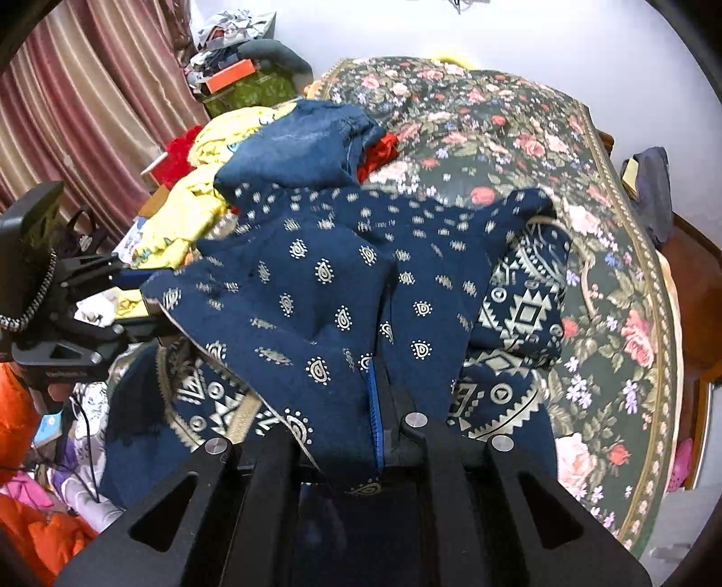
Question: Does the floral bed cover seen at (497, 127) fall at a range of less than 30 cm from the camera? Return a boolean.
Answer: false

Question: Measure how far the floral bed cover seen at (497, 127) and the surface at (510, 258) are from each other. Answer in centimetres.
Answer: 35.3 cm

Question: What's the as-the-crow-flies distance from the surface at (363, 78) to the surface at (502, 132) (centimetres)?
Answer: 36.8 cm

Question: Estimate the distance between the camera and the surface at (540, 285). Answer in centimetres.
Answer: 18.3 cm

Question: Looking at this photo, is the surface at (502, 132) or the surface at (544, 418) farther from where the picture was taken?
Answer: the surface at (502, 132)

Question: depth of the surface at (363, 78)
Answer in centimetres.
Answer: 52.5 cm

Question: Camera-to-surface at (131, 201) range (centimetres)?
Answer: 125.3 cm

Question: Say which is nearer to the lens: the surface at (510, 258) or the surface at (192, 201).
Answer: the surface at (510, 258)

